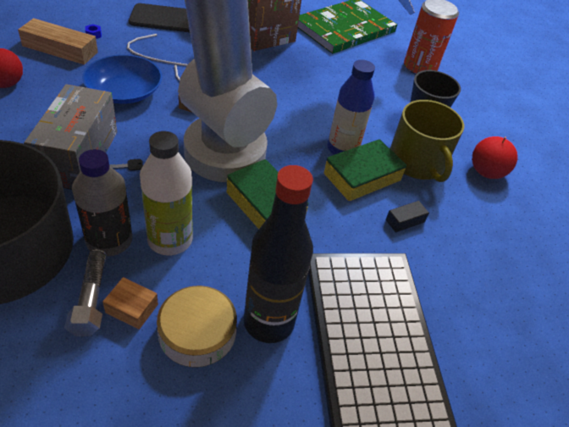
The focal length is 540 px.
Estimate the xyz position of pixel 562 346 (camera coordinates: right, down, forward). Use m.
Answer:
(0.334, 0.159, 0.648)

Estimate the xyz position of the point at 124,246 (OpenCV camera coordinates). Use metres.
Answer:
(-0.196, 0.041, 0.663)

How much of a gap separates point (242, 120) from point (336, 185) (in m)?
0.173

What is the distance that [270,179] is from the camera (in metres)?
0.731

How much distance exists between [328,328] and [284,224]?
0.184 m

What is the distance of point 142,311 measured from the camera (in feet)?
1.932

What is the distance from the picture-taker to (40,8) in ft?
3.312

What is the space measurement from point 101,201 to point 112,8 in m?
0.601

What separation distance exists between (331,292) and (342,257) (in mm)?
56

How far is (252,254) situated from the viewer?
51.9 centimetres

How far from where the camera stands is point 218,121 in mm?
683

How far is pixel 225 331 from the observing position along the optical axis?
57.1cm

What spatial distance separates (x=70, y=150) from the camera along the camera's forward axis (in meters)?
0.670

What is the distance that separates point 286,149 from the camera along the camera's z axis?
82.7 centimetres

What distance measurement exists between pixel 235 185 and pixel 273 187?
49 mm

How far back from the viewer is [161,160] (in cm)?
57.3

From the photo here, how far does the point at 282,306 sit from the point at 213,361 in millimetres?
99

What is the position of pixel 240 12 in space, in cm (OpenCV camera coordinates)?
(-4.8, -22.2, 59.8)
